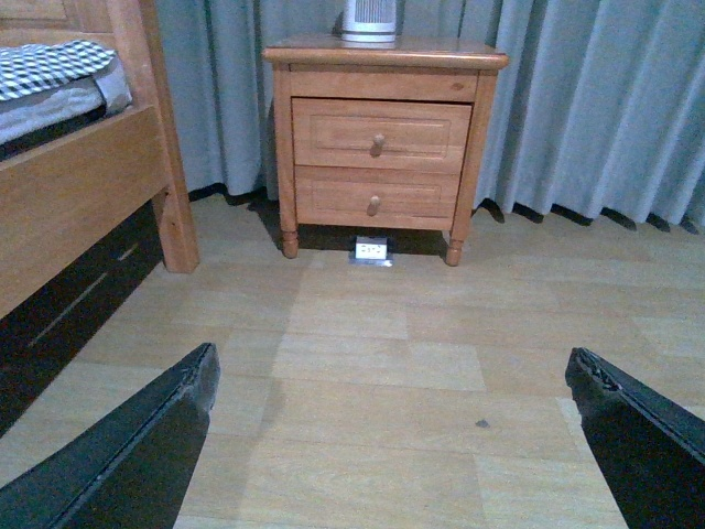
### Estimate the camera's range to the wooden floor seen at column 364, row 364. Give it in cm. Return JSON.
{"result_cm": 82.3}

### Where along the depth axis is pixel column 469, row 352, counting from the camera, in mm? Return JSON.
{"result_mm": 862}

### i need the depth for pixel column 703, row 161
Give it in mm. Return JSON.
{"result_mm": 1159}

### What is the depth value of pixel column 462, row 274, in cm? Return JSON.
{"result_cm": 110.5}

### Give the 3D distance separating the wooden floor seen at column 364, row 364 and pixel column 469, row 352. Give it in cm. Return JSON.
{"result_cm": 21.3}

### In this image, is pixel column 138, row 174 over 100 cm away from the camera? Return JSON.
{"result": false}

